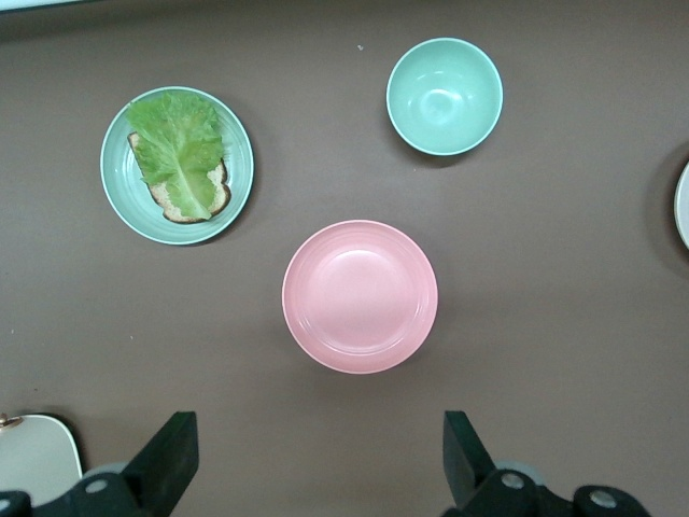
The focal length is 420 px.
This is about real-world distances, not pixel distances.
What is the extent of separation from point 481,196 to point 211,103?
0.365 meters

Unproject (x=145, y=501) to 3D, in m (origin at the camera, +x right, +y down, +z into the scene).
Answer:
(-0.054, 0.064, 0.111)

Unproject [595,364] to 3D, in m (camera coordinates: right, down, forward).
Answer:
(0.328, 0.134, 0.548)

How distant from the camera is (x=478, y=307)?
55.1cm

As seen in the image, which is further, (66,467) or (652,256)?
(66,467)

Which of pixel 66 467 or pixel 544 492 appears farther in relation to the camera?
pixel 66 467

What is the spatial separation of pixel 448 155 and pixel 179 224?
355 millimetres

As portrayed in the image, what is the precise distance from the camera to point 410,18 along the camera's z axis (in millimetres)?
531

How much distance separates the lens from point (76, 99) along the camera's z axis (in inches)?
21.86

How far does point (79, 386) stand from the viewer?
58.0cm

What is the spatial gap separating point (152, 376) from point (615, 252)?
25.32 inches

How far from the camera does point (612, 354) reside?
547mm

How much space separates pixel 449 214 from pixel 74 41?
1.795 feet

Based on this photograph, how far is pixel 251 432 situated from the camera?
1.884 ft

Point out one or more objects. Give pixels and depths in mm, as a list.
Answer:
- pink plate (361,296): 553 mm

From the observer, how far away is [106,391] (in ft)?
1.900

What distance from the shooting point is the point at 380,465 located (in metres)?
0.569

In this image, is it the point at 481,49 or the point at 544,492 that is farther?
the point at 481,49
